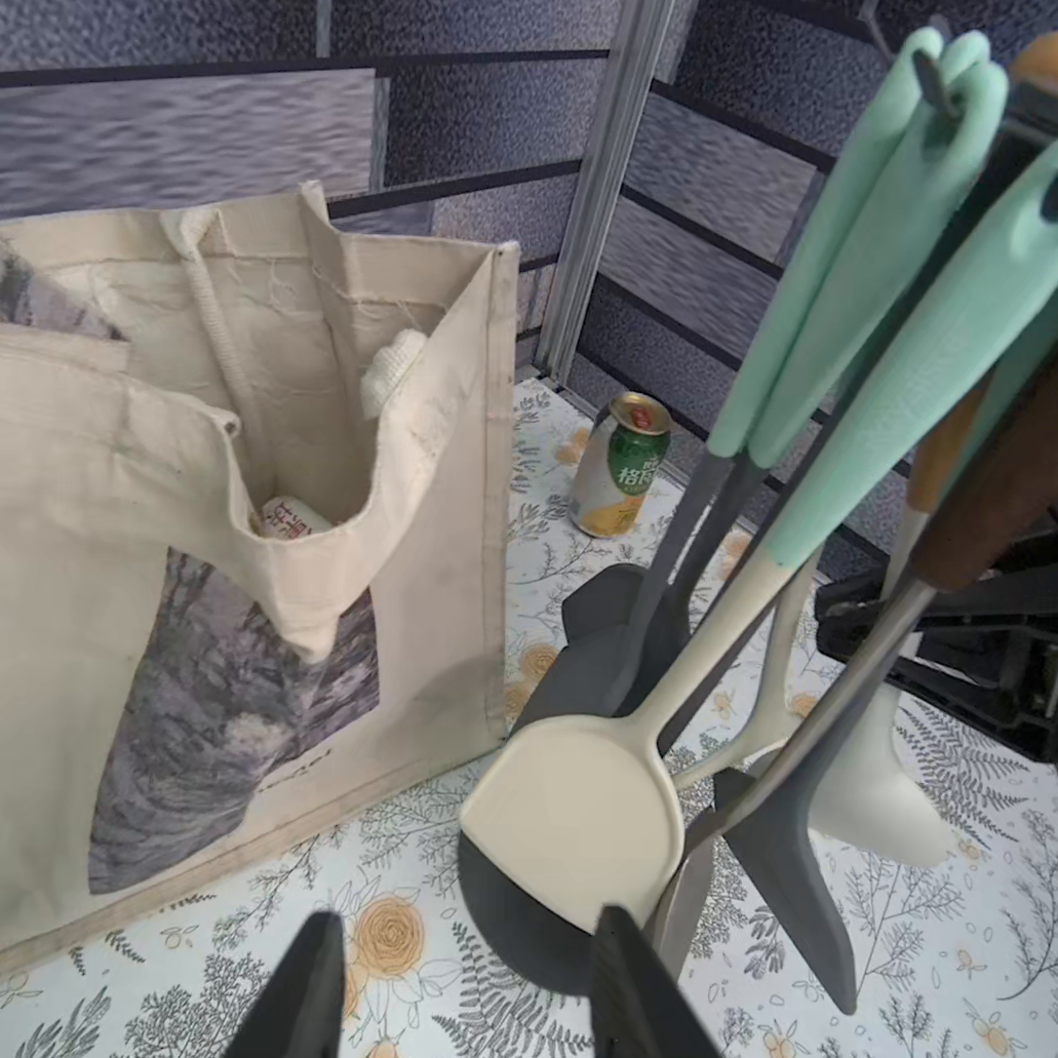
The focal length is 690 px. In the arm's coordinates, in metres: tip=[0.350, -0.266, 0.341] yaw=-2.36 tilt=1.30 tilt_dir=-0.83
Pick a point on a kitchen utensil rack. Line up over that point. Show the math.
Kitchen utensil rack: pixel (515, 950)
Where the gripper would land: below the image
Gap right in the image ~ 0.079 m
Gap up in the image ~ 0.111 m
Image right, in the arm's axes = (cos(yaw), sin(yaw)) = (cos(-2.36), sin(-2.36)) = (-0.710, -0.704)
Image up, in the arm's axes = (-sin(yaw), cos(yaw)) = (0.704, -0.710)
Move = gap right * image right + gap up * image up = 0.079 * (-0.710, -0.704) + 0.111 * (0.704, -0.710) = (0.022, -0.134) m
Target = tip + move = (0.350, -0.266) + (0.022, -0.134) = (0.372, -0.400) m
Distance to move = sqrt(0.022**2 + (-0.134)**2) = 0.136 m
Lined up before the move (within 0.02 m)? 0.136 >= 0.02, so no
